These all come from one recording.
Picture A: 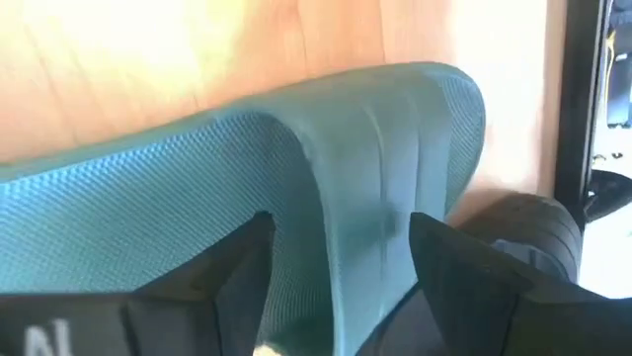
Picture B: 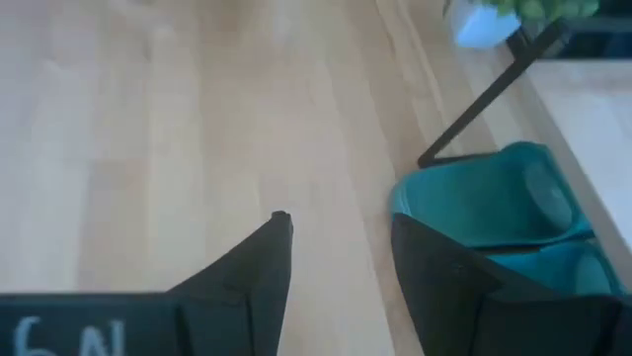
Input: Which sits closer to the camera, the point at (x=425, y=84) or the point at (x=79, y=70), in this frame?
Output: the point at (x=79, y=70)
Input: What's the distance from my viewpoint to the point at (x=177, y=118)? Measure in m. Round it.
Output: 0.30 metres
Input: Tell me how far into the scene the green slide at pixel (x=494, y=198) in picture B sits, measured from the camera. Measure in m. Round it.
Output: 0.31 metres
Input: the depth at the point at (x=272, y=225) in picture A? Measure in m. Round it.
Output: 0.10 metres
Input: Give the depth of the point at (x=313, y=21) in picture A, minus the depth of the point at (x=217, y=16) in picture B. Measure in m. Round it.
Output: -0.22 metres
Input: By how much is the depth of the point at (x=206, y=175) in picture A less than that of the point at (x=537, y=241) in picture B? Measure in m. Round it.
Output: 0.17 metres
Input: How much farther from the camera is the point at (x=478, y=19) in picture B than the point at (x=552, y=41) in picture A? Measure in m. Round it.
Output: 0.15 metres
